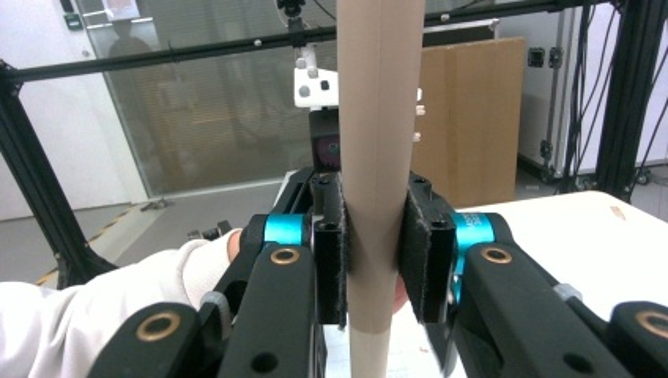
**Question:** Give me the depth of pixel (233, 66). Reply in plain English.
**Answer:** The distance between the lens and pixel (233, 66) is 2.45 m.

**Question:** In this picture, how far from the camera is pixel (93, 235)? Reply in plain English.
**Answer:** The depth of pixel (93, 235) is 2.41 m.

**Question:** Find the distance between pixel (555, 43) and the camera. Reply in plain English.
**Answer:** Pixel (555, 43) appears at a camera distance of 1.78 m.

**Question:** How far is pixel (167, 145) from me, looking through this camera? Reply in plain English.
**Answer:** The camera is separated from pixel (167, 145) by 2.65 m.

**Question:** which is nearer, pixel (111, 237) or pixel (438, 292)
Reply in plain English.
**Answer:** Pixel (111, 237) and pixel (438, 292) differ in depth, and the closer of them is pixel (438, 292).

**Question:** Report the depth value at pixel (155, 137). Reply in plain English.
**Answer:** The z-distance from the camera to pixel (155, 137) is 2.62 m.

